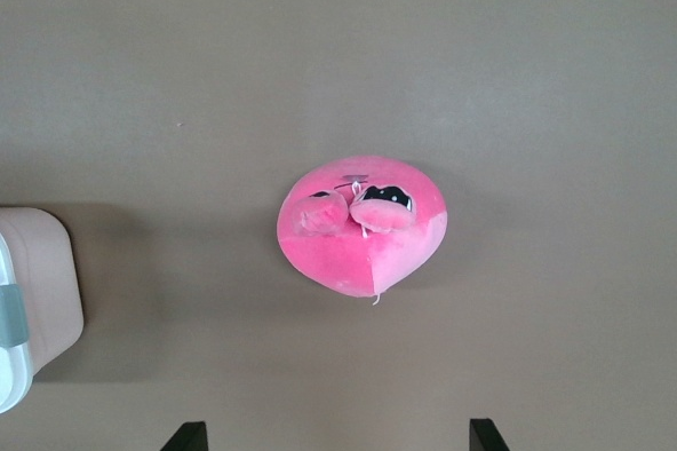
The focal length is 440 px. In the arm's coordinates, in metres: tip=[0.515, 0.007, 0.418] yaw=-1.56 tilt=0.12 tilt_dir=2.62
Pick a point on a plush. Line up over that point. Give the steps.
Plush: pixel (361, 220)
Spot straight below the gripper: (371, 265)
Error right in the image ≈ -0.006 m
Error up in the image ≈ 0.048 m
Image right, in the arm's axes = (cos(yaw), sin(yaw)) = (cos(-1.56), sin(-1.56)) = (0.011, -1.000)
Image up, in the arm's axes = (-sin(yaw), cos(yaw)) = (1.000, 0.011)
Move = error right · image right + error up · image up = -0.006 · (0.011, -1.000) + 0.048 · (1.000, 0.011) = (0.048, 0.007) m
Goal = tip + move = (0.515, 0.007) + (0.048, 0.007) = (0.563, 0.014) m
Length of the move = √(0.048² + 0.007²) = 0.049 m
Lined up before the move (within 0.02 m)? 0.049 ≥ 0.02, so no
